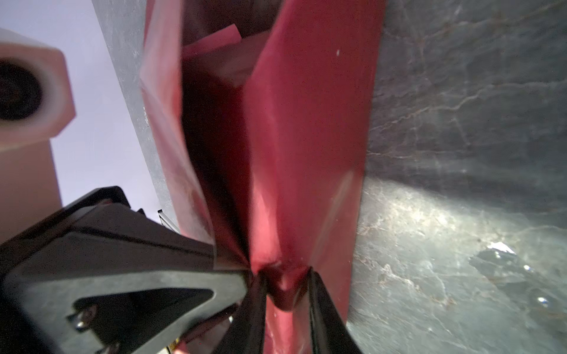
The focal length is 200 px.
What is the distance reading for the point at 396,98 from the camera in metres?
0.101

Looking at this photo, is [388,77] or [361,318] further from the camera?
[361,318]

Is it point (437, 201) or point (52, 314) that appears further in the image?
point (437, 201)

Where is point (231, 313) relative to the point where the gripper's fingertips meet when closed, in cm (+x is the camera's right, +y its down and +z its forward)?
(-2.7, 1.7, 0.6)

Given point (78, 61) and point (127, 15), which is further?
point (78, 61)

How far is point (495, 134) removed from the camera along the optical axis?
0.268ft

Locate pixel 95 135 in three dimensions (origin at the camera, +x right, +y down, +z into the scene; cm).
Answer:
(-48.8, -8.3, 50.6)

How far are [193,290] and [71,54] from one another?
651mm

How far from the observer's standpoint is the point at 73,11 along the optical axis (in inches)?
17.61

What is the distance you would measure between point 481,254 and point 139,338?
0.169 meters

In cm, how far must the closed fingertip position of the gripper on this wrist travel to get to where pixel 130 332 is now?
7.8

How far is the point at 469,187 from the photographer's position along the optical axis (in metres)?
0.093

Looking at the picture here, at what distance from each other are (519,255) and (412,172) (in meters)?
0.053

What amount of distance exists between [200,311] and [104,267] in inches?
1.68

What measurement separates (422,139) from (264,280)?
9.9 cm

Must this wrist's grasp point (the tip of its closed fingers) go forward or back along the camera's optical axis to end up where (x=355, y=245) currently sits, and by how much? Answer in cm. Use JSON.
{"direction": "forward", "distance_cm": 5.3}

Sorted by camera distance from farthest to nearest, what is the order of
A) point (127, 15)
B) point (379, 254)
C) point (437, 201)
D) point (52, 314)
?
1. point (127, 15)
2. point (379, 254)
3. point (437, 201)
4. point (52, 314)

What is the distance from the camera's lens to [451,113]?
89mm

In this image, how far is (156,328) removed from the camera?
93mm

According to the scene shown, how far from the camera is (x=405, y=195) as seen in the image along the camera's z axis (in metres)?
0.113

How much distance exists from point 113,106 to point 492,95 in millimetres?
701

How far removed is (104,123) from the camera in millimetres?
511

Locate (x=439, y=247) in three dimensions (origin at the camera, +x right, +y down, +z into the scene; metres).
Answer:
(0.084, 0.040, 0.109)

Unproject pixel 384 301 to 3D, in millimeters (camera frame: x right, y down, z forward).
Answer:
(71, 90, 145)

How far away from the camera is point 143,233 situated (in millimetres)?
93

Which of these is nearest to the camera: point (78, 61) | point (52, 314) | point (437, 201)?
point (52, 314)

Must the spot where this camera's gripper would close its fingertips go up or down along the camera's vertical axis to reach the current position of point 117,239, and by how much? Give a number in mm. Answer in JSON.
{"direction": "up", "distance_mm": 22}
